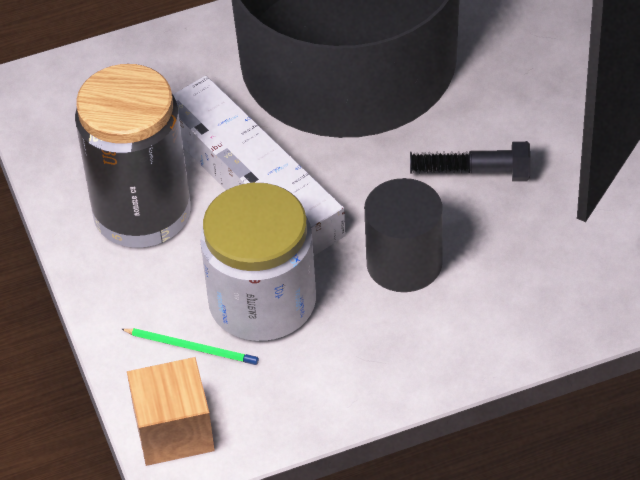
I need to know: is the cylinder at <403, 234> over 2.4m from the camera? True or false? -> False.
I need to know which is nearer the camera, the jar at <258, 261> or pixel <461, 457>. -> jar at <258, 261>
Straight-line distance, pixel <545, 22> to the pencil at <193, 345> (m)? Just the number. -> 0.47
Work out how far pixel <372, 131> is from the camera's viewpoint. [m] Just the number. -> 1.98
